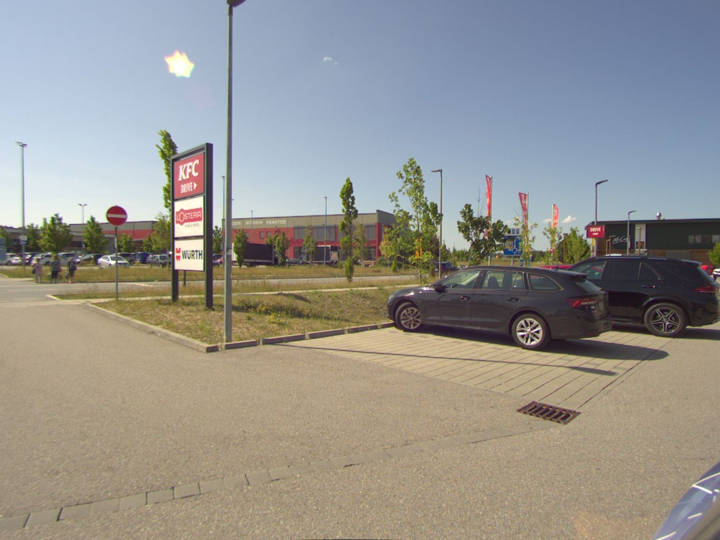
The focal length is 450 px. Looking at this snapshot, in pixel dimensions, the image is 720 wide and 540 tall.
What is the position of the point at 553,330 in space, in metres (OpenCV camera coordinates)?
(3.40, 1.02, 7.98)

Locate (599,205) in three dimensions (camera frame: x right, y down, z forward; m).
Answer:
(12.58, -3.24, 23.80)

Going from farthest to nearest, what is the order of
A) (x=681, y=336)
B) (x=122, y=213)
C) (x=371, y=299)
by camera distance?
(x=371, y=299)
(x=122, y=213)
(x=681, y=336)

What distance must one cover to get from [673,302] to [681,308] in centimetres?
19

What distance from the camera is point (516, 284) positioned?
857cm

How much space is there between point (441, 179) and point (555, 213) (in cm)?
1479

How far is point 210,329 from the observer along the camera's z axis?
360 inches

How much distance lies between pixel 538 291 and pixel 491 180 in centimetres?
1850

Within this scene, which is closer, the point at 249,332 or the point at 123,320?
the point at 249,332

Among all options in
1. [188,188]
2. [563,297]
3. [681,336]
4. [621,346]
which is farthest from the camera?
[188,188]

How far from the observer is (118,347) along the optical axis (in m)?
7.26

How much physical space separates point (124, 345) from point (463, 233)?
17.8 meters

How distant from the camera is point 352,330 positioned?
9.59 meters

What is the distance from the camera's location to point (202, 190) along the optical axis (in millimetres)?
12239

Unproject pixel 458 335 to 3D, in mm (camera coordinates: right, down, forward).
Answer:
(2034, 1310, 9319)

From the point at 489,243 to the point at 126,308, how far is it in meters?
17.0

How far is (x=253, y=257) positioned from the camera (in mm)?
59504

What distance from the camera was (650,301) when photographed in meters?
10.3

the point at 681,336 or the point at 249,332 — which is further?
the point at 681,336

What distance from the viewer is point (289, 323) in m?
10.1

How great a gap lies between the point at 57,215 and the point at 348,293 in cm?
3206

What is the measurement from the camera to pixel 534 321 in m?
8.24

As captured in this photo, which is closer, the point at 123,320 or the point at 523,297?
the point at 523,297
